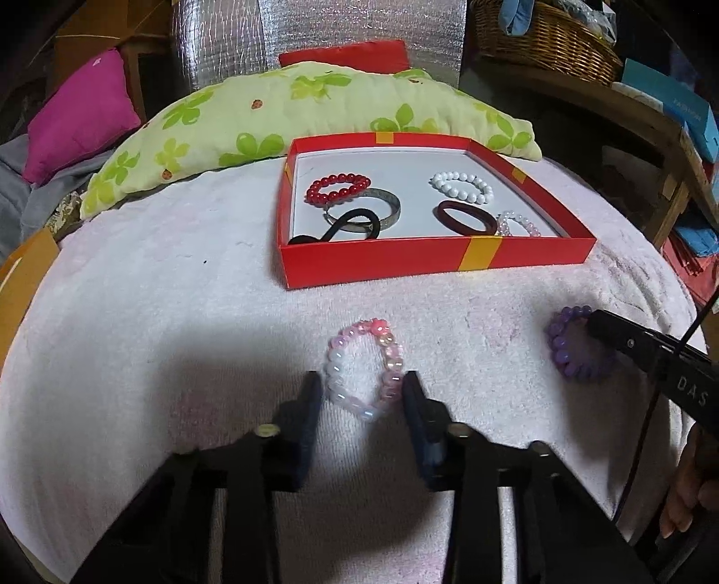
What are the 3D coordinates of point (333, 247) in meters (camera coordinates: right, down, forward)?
(-0.014, -0.033, 0.148)

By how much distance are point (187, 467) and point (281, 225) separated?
0.478 feet

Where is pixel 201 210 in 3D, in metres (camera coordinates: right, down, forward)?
(-0.168, -0.104, 0.247)

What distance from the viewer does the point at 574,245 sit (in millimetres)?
175

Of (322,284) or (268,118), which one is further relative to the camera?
(268,118)

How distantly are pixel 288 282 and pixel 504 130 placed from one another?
486 mm

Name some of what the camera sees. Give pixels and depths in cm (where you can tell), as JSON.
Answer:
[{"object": "green leaf-print pillow", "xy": [270, 117], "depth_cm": 31.2}, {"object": "shallow red cardboard box", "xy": [405, 263], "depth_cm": 16.5}, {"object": "black hair tie", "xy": [342, 229]}, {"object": "pale pink towel", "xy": [157, 292], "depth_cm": 16.8}, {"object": "clear bead bracelet", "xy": [517, 225]}, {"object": "red bead bracelet", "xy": [337, 189]}]

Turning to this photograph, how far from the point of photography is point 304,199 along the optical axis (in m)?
0.236

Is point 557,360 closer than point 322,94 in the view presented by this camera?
Yes

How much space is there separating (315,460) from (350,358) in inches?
2.12

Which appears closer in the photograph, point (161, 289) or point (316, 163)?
point (161, 289)

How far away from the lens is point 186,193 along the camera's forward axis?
0.287 m

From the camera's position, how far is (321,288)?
0.169 meters

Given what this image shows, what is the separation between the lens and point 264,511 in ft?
0.154

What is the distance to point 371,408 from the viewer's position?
0.121 meters

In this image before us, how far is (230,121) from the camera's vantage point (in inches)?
11.89

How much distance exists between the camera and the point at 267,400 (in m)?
0.122

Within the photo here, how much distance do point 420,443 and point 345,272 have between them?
0.358 feet
